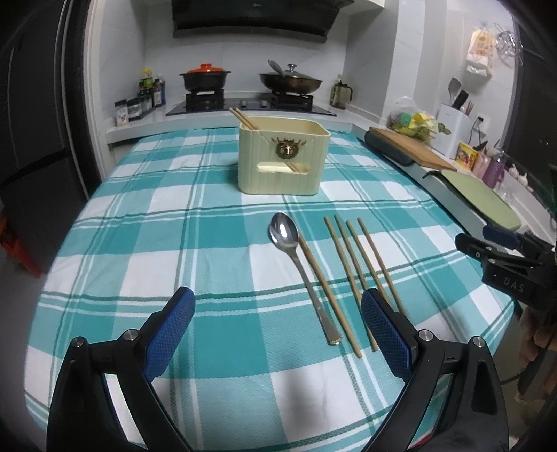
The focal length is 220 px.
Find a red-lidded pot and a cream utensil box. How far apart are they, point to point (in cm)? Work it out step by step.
Red-lidded pot: pixel (205, 78), depth ~ 73.9 cm
Cream utensil box: pixel (284, 158), depth ~ 35.1 cm
Offset across the image ~ 63.7 cm
Depth offset = 73.9 - 35.1 = 38.8 cm
Total distance = sqrt(offset across the image**2 + depth offset**2) = sqrt(63.7**2 + 38.8**2) = 74.6 cm
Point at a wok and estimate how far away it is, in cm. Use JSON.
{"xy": [289, 82], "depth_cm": 79.5}
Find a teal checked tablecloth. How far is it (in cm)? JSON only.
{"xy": [157, 223], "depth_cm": 31.1}
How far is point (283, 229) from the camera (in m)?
0.297
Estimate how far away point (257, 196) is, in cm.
39.3
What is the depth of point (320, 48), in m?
0.967
